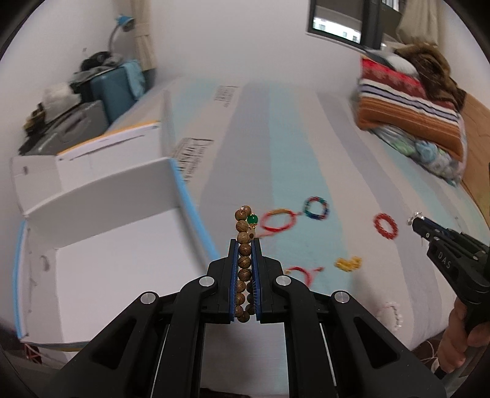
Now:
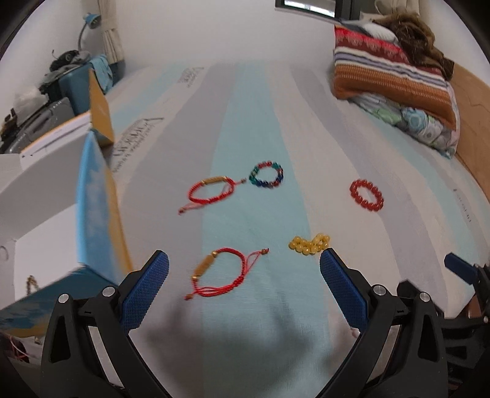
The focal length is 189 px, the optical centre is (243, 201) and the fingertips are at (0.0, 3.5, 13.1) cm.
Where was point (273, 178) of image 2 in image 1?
[320, 212]
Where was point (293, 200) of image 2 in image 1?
[336, 230]
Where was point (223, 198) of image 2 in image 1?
[288, 228]
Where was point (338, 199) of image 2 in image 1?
[365, 229]
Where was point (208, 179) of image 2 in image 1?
[274, 211]
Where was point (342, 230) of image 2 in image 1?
[369, 253]
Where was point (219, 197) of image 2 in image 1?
[285, 226]
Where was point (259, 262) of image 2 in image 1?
[317, 277]
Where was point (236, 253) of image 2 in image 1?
[302, 271]
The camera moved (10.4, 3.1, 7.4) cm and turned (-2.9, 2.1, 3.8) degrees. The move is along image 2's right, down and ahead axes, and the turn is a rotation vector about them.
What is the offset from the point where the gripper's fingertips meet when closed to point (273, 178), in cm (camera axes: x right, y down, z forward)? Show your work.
In image 1: (320, 212)
Lens distortion: too large to triangulate
Depth ≈ 32.0 cm
Right of the camera = (x − centre x) × depth ÷ focal length = (273 − 243) × 32.0 ÷ 189 = 5.1 cm
Down from the camera = (y − centre y) × depth ÷ focal length = (178 − 201) × 32.0 ÷ 189 = -3.9 cm
From the fingertips = (right, down, depth) − fingertips = (5.1, -3.9, 32.0) − (0.0, 3.5, 13.1) = (5.1, -7.4, 18.9) cm
Would closing now pinch that exact spot? no
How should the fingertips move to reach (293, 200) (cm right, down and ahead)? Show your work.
In image 1: (336, 230)
Lens distortion: too large to triangulate
Depth ≈ 29.0 cm
Right of the camera ≈ 7.9 cm
Down from the camera ≈ -0.1 cm
From the fingertips = (right, down, depth) − fingertips = (7.9, -0.1, 29.0) − (0.0, 3.5, 13.1) = (7.9, -3.6, 15.9) cm
Would closing now pinch that exact spot? no
